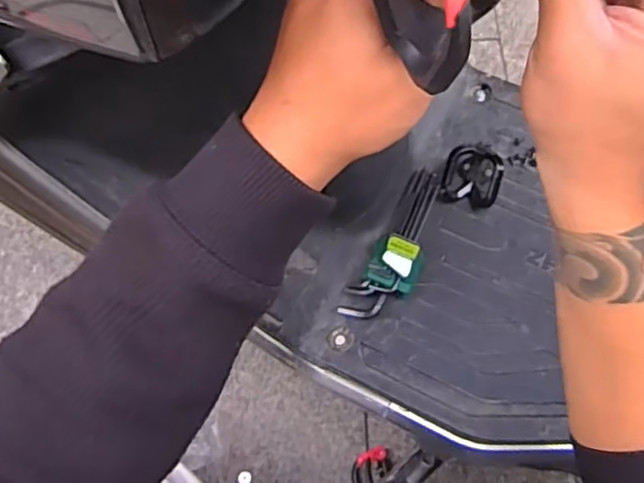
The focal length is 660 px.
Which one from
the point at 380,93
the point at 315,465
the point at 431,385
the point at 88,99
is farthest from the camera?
the point at 315,465

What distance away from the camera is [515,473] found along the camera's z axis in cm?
93.2

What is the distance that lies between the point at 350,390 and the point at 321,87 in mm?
423

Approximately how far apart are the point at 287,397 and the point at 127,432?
683 millimetres

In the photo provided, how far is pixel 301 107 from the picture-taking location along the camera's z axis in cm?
30.0

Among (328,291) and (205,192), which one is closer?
(205,192)

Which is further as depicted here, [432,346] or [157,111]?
[432,346]

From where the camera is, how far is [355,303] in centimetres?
68.9

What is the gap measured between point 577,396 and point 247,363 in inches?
28.31

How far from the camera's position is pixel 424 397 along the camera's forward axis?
0.631 m

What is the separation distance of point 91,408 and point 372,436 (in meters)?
0.702

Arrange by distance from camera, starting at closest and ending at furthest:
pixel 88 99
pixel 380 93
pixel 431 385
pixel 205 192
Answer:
1. pixel 380 93
2. pixel 205 192
3. pixel 88 99
4. pixel 431 385

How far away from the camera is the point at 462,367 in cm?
64.3

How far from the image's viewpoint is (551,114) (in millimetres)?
293

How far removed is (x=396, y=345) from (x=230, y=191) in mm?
380

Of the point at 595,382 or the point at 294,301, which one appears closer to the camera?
the point at 595,382

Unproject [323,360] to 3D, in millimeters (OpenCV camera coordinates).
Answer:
(3, 120, 665)

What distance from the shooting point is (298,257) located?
662 mm

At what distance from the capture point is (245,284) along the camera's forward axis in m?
0.326

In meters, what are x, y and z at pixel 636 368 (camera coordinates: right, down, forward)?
(0.165, 0.067, 0.332)

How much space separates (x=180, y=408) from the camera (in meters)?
0.360

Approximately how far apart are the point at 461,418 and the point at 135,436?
1.183 feet

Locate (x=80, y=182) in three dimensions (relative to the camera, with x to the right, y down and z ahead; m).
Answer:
(-0.188, -0.046, 0.544)
